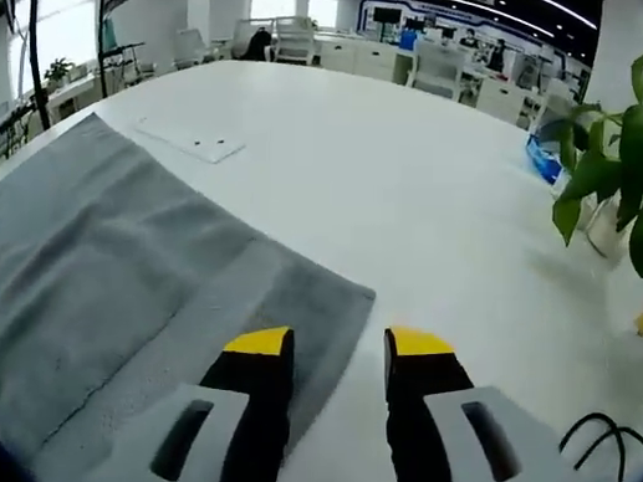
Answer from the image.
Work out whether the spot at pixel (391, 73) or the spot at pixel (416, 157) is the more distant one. spot at pixel (391, 73)
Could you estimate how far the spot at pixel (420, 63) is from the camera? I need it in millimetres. 1779
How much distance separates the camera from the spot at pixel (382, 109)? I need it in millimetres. 435
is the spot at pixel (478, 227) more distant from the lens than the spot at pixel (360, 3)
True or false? False
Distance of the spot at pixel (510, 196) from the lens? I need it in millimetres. 262
